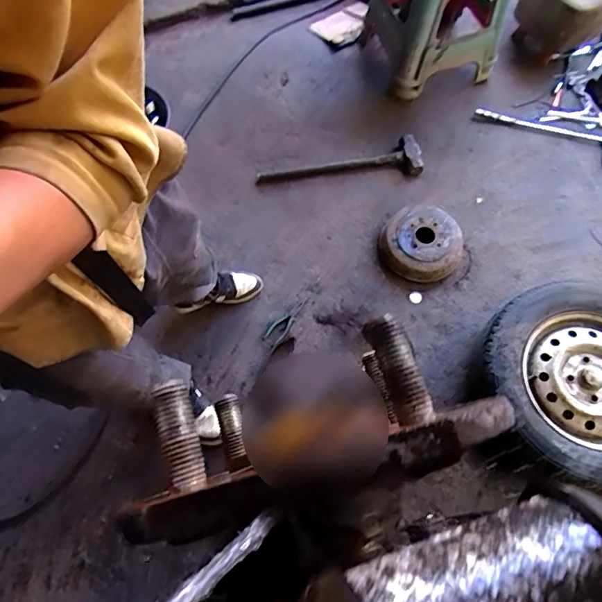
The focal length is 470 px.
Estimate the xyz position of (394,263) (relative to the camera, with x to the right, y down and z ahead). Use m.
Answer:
(0.296, -0.117, 1.492)

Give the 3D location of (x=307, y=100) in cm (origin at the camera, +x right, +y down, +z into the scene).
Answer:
(2.5, -75.6, 178.9)

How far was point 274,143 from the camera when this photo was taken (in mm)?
1723

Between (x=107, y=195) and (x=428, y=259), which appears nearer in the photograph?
(x=107, y=195)

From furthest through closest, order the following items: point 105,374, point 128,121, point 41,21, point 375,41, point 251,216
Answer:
1. point 375,41
2. point 251,216
3. point 105,374
4. point 128,121
5. point 41,21

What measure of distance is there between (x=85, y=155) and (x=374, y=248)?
52.70 inches

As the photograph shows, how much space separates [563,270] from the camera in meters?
1.520

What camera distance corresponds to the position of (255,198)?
5.343 feet

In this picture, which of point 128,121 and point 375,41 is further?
point 375,41

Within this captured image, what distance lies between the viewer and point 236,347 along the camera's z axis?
4.653 ft

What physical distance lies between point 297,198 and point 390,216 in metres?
0.324

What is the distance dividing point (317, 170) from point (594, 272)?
970 mm

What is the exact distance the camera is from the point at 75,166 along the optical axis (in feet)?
0.816

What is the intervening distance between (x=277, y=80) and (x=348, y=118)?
1.047ft

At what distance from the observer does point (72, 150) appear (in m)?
0.250

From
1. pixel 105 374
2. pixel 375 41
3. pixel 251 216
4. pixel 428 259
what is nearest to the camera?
pixel 105 374

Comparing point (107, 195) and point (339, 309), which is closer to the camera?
point (107, 195)

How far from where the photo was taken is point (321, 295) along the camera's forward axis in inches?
58.30

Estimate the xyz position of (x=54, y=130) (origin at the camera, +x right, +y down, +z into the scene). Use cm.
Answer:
(-12.9, -8.9, 24.7)

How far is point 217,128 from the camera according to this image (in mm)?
1782

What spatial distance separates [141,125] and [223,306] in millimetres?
1168

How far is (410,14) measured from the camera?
5.596 ft

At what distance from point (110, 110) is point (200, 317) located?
1189 mm
